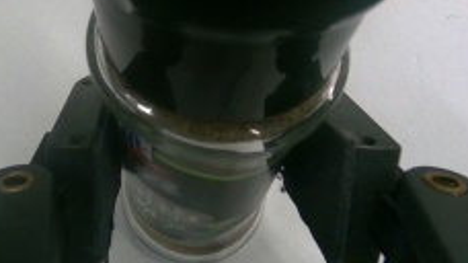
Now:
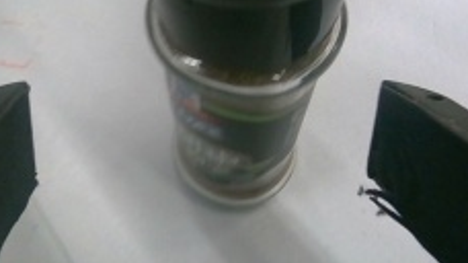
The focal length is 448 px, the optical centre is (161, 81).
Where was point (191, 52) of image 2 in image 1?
[142, 89]
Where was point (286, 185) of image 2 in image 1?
[248, 242]
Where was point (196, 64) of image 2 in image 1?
[147, 107]
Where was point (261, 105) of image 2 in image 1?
[227, 164]
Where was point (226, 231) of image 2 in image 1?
out of view
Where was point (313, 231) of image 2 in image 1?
out of view
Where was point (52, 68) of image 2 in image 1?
out of view
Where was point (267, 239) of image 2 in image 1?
out of view
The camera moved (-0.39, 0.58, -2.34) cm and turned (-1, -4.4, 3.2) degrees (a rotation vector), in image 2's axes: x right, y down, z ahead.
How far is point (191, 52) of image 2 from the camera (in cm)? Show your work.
In image 1: (142, 89)
Lens distortion: small
Corrected for the turn = (142, 89) rotated by (1, 4.4, -3.2) degrees = (177, 81)
Parallax in y = 81 - 52 = 29 px
Pixels from centre = 81 - 81 = 0 px
Depth = (focal length * move down - pixels from centre * move ahead) / parallax = (448 * 0.58 - 0 * (-2.34)) / 29 = (259.84 - 0) / 29 = 259.84 / 29 = 9.0 cm
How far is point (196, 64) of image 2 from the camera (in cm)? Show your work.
In image 1: (147, 107)
Lens distortion: small
Corrected for the turn = (147, 107) rotated by (1, 4.4, -3.2) degrees = (183, 99)
Parallax in y = 99 - 64 = 35 px
Pixels from centre = 99 - 81 = 18 px
Depth = (focal length * move down - pixels from centre * move ahead) / parallax = (448 * 0.58 - 18 * (-2.34)) / 35 = (259.84 - (-42.12)) / 35 = 301.96 / 35 = 8.6 cm
